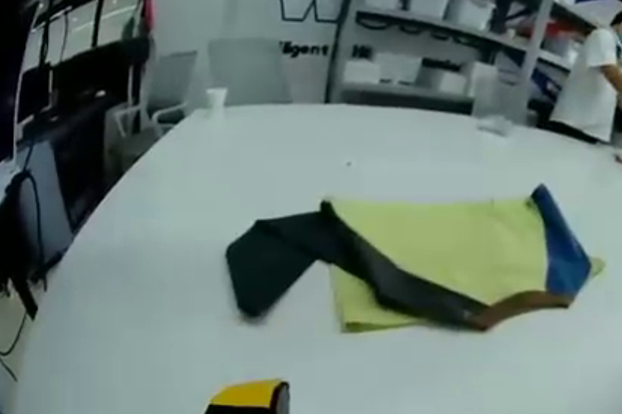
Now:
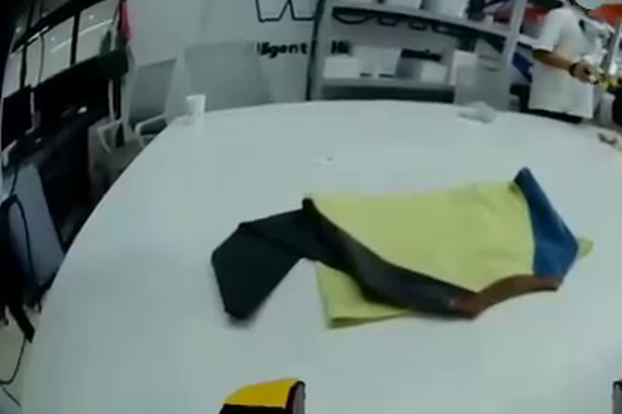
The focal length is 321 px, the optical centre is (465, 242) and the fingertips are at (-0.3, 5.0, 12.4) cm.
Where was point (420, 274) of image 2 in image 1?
[435, 284]
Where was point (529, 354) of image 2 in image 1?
[538, 369]
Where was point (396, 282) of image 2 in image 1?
[411, 290]
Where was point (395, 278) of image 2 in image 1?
[410, 286]
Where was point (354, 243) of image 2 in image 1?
[370, 248]
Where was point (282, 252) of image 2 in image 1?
[297, 252]
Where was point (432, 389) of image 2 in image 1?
[442, 398]
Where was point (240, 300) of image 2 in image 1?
[253, 298]
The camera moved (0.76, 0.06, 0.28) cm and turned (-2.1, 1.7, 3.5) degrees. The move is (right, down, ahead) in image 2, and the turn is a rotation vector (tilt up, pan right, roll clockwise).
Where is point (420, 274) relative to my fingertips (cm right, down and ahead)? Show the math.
Same point in image 1: (435, 284)
Lens distortion: small
Without the rotation = (435, 284) rotated by (2.1, -1.7, -3.5) degrees = (428, 274)
Parallax in x = 428 - 420 = 8 px, too small to triangulate
Estimated depth ~ 32.0 cm
Right of the camera = (x - centre x) * depth / focal length = (420 - 465) * 32.0 / 321 = -4.5 cm
Down from the camera = (y - centre y) * depth / focal length = (274 - 242) * 32.0 / 321 = 3.2 cm
From the fingertips = (right, down, depth) - fingertips = (-4.5, 3.2, 32.0) - (-0.3, 5.0, 12.4) = (-4.2, -1.8, 19.6) cm
Is that point where the fingertips would close? no
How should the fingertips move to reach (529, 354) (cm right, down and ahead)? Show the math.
Same point in image 1: (538, 369)
Lens distortion: small
Without the rotation = (538, 369) rotated by (2.1, -1.7, -3.5) degrees = (534, 351)
Parallax in x = 534 - 529 = 5 px, too small to triangulate
Estimated depth ~ 27.0 cm
Right of the camera ~ 5.7 cm
Down from the camera ~ 10.0 cm
From the fingertips = (right, down, depth) - fingertips = (5.7, 10.0, 27.0) - (-0.3, 5.0, 12.4) = (6.0, 5.0, 14.6) cm
Is that point where the fingertips would close? no
